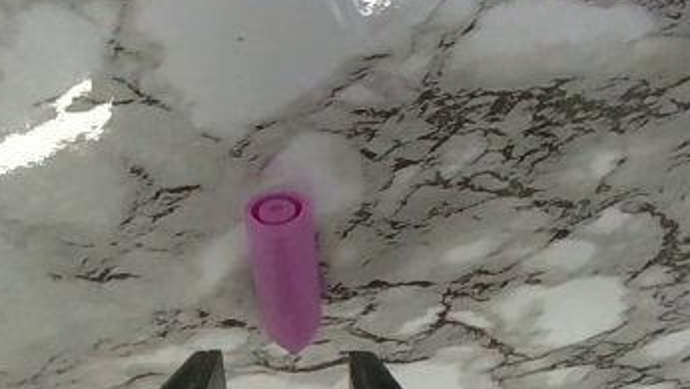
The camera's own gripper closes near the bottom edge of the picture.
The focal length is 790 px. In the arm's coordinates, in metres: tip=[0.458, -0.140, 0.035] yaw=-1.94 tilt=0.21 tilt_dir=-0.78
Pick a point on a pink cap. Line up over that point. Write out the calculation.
Pink cap: pixel (284, 266)
Spot straight below the gripper: (280, 324)
Offset right in the image ≈ 0.001 m
Offset up in the image ≈ 0.017 m
Image right, in the arm's axes = (cos(yaw), sin(yaw)) = (cos(-1.94), sin(-1.94)) = (-0.361, -0.933)
Image up, in the arm's axes = (-sin(yaw), cos(yaw)) = (0.933, -0.361)
Move = offset right * image right + offset up * image up = 0.001 * (-0.361, -0.933) + 0.017 * (0.933, -0.361) = (0.016, -0.007) m
Goal = tip + move = (0.458, -0.140) + (0.016, -0.007) = (0.474, -0.147) m
Length of the move = sqrt(0.016^2 + (-0.007)^2) = 0.017 m
Already lined up (within 0.02 m)? 0.017 < 0.02, so yes
